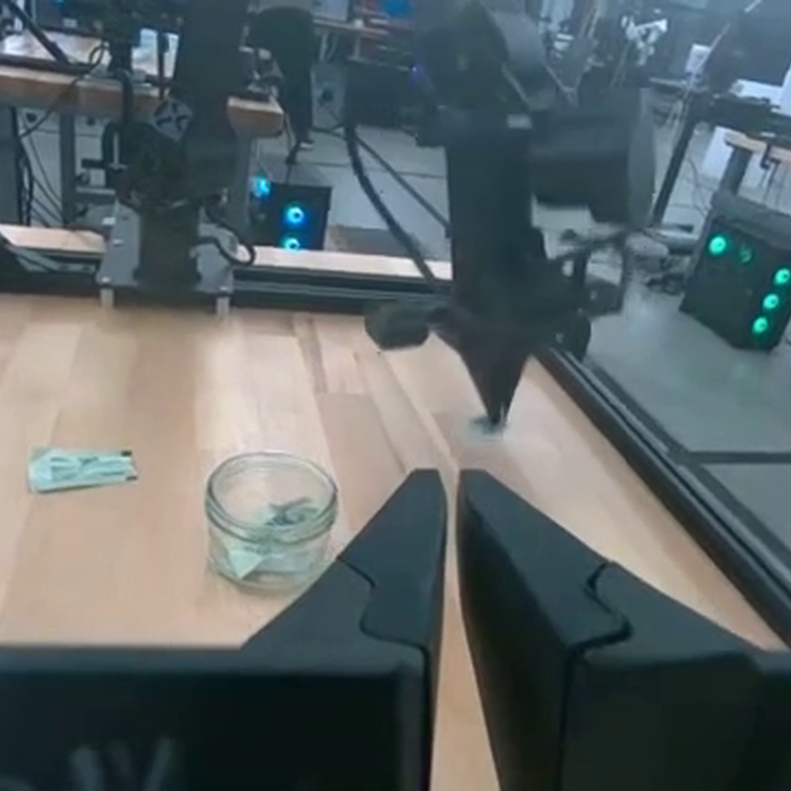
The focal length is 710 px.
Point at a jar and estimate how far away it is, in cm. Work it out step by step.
Location: (271, 493)
Edge pixels: (271, 453), (271, 587)
Apparent span = 587 - 453 = 134 px
True span: about 7.6 cm
Distance from the camera = focal length * true span / apparent span = 710 * 7.6 / 134 = 40.3 cm
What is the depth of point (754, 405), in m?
2.89
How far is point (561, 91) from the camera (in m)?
0.44
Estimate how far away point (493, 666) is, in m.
0.09
